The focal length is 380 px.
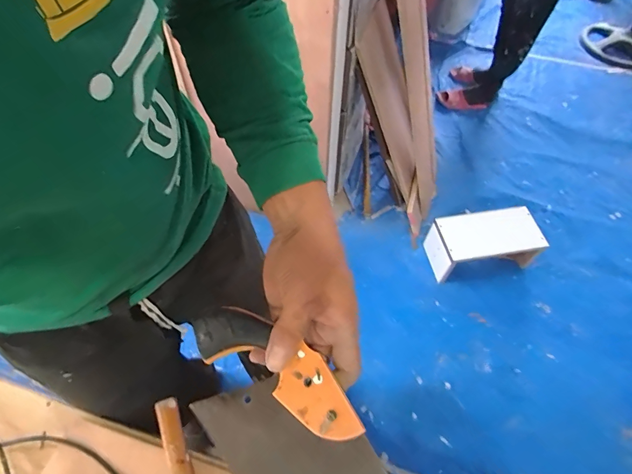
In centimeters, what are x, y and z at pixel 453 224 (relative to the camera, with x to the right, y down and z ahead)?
(50.3, -4.6, 138.9)

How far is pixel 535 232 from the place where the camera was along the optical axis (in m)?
1.408

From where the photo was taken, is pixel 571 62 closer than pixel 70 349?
No

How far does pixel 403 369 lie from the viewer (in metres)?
1.309

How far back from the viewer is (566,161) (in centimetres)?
185.4

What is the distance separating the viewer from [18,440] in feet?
1.963

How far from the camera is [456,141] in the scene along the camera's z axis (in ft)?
6.158

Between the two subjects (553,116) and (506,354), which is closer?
(506,354)

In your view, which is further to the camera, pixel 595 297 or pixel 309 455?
pixel 595 297

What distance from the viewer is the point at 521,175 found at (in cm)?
183.1

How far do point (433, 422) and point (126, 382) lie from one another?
978 mm

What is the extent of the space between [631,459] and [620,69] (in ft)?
6.916

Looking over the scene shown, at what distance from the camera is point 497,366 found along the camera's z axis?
1289 mm

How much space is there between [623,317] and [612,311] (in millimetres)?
42

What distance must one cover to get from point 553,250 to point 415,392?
2.768ft

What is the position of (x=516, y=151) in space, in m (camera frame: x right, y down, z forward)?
(1.010, -0.433, 1.919)

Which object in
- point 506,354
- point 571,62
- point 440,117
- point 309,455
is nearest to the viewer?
point 309,455

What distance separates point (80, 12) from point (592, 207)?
2022 mm

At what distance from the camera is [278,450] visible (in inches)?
11.94

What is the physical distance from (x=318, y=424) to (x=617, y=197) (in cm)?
198.2

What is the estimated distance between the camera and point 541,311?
141.3cm

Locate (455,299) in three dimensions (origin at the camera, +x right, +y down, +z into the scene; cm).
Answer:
(52.1, 23.5, 142.6)

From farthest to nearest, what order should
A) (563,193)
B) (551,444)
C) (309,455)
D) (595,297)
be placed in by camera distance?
1. (563,193)
2. (595,297)
3. (551,444)
4. (309,455)
